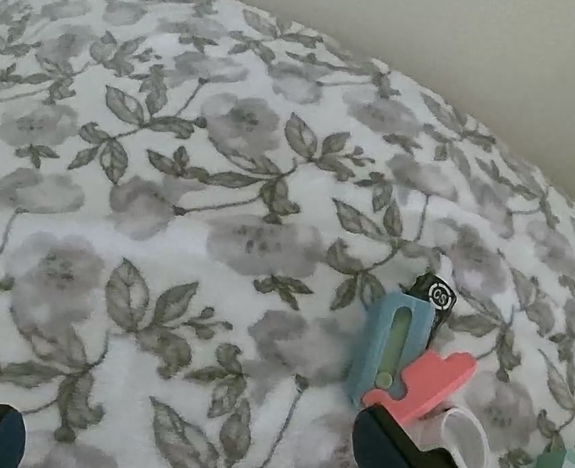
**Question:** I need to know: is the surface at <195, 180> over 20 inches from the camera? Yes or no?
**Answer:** No

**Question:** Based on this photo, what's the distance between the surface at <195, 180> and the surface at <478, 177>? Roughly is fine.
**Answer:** 10 inches

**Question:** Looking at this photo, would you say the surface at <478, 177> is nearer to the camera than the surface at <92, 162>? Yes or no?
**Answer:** No

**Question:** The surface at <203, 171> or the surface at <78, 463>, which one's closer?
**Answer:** The surface at <78, 463>

